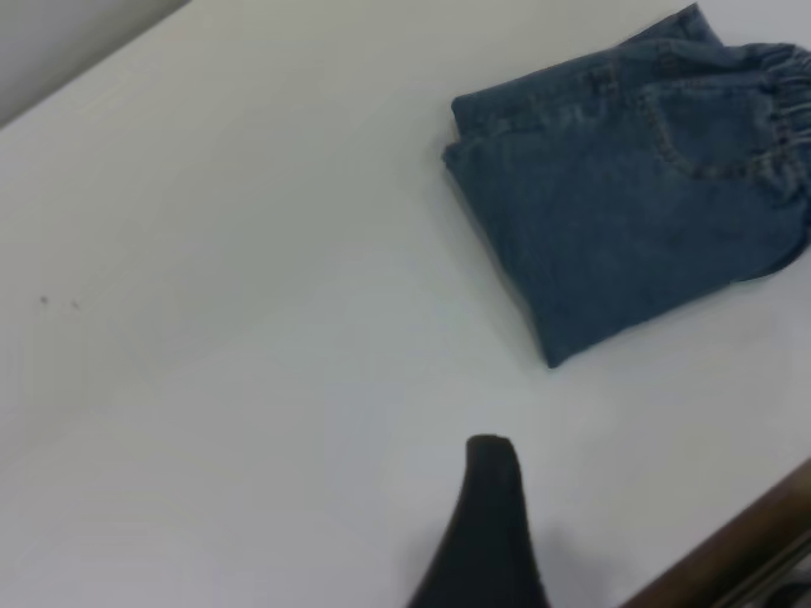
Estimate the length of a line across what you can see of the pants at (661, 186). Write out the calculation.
Real size ~ 18.4 cm
Endpoints: (603, 51), (707, 293)
Apparent size = sqrt((707 - 603)**2 + (293 - 51)**2) = 263 px
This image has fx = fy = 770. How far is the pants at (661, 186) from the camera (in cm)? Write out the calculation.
Depth = focal length * real size / apparent size = 770 * 18.4 / 263 = 53.9 cm
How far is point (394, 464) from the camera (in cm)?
52.4
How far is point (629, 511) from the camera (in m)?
0.512
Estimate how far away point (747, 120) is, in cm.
53.5
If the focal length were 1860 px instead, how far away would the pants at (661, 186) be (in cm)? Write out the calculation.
Depth = focal length * real size / apparent size = 1860 * 18.4 / 263 = 130.1 cm
